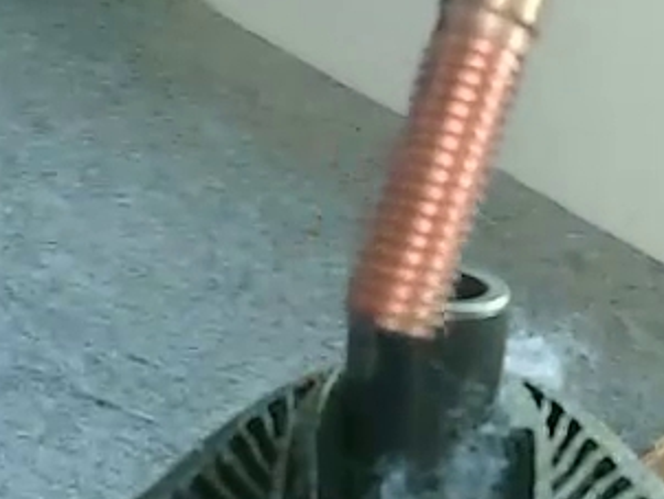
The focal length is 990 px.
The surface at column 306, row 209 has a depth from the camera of 0.485 metres.
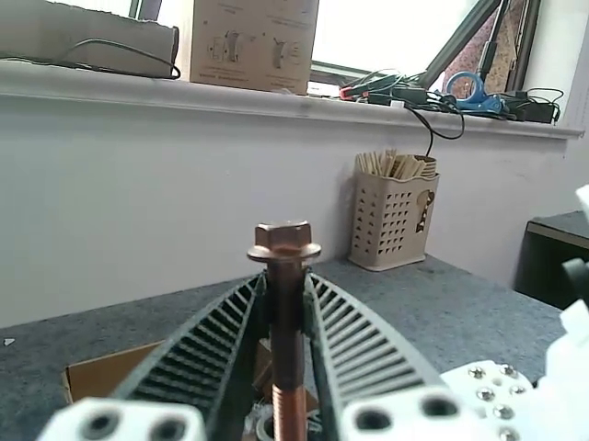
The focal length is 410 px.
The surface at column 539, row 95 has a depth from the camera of 1.003 metres.
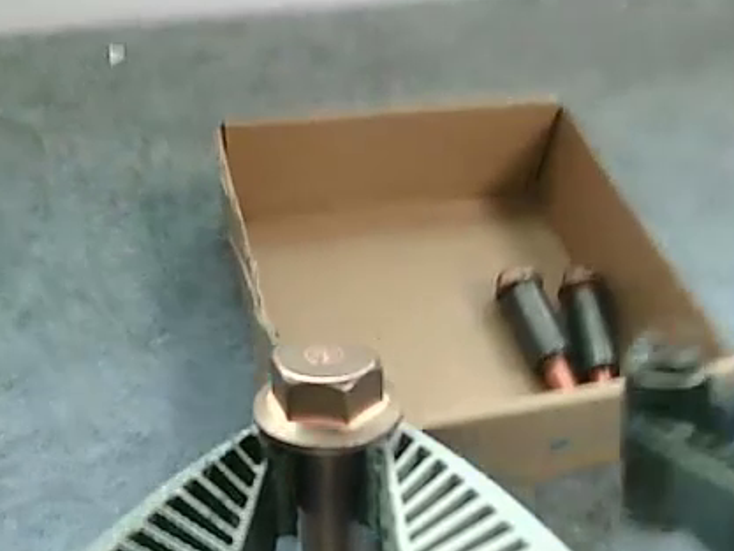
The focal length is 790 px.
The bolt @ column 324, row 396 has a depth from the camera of 0.108 metres.
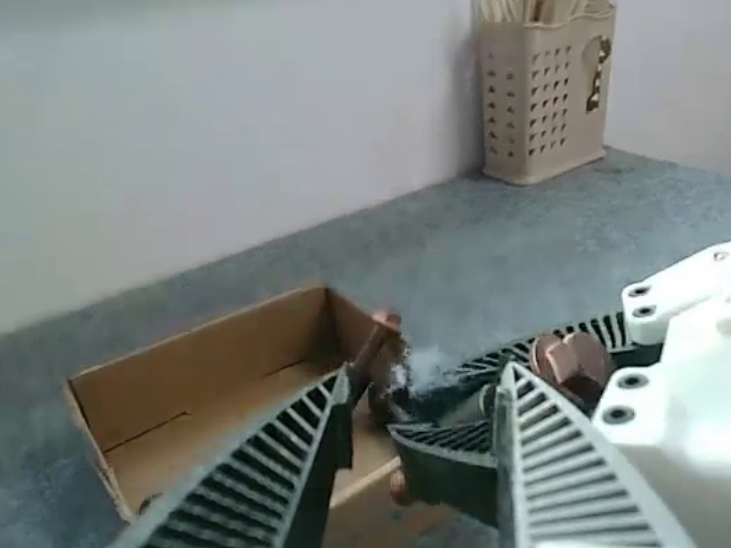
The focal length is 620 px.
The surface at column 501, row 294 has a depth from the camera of 0.541 metres.
